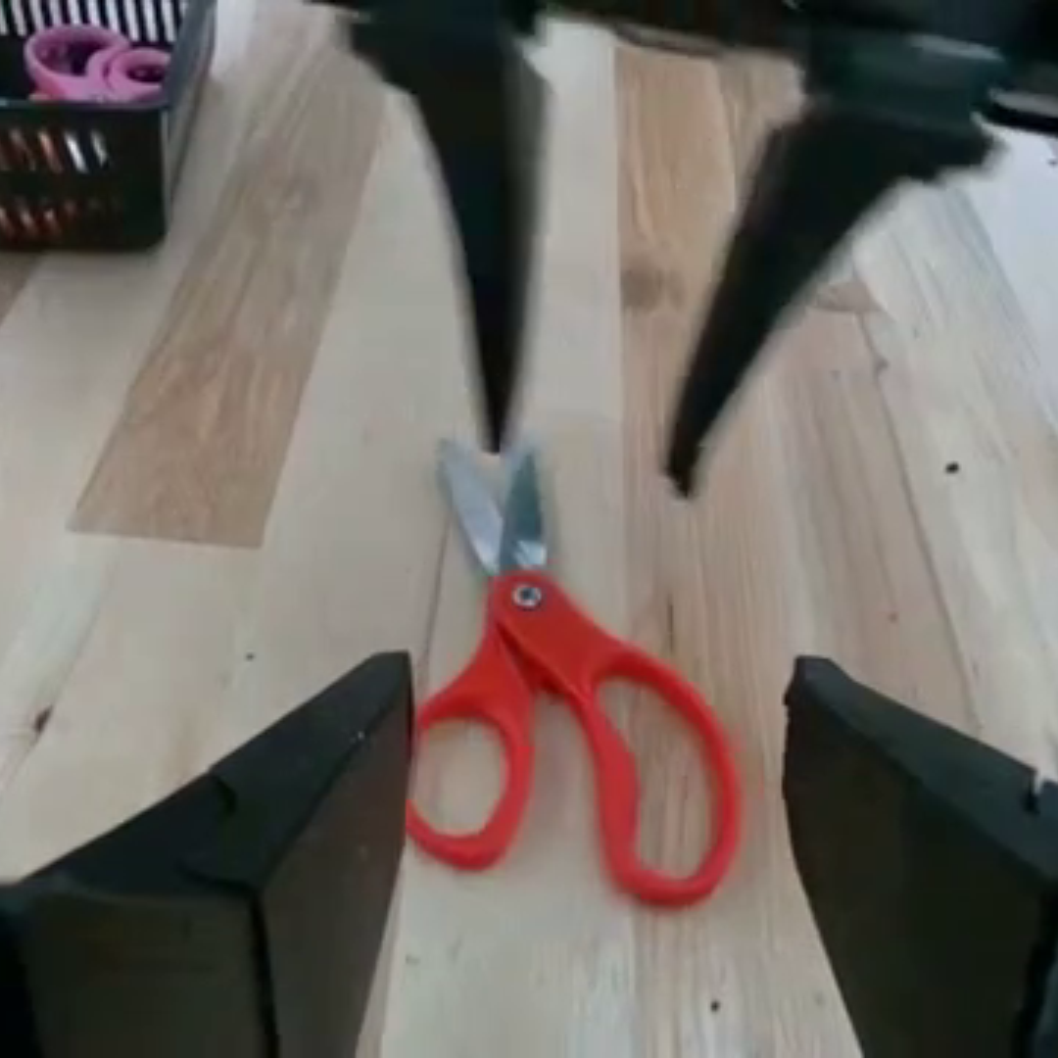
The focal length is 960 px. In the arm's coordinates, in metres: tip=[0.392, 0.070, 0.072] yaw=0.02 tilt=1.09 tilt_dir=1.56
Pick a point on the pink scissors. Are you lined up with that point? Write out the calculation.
Pink scissors: pixel (83, 60)
Spot straight below the gripper: (532, 948)
Gap right in the picture ≈ -0.164 m
Gap up in the picture ≈ 0.314 m
Picture right, in the arm's axes = (cos(yaw), sin(yaw)) = (cos(0.02), sin(0.02)) = (1.000, 0.020)
Picture up, in the arm's axes = (-sin(yaw), cos(yaw)) = (-0.020, 1.000)
Move = gap right × picture right + gap up × picture up = -0.164 × (1.000, 0.020) + 0.314 × (-0.020, 1.000) = (-0.170, 0.311) m
Goal = tip + move = (0.392, 0.070) + (-0.170, 0.311) = (0.222, 0.381) m
Length of the move = √((-0.170)² + 0.311²) = 0.354 m
Lined up (within 0.02 m)? 0.354 ≥ 0.02, so no
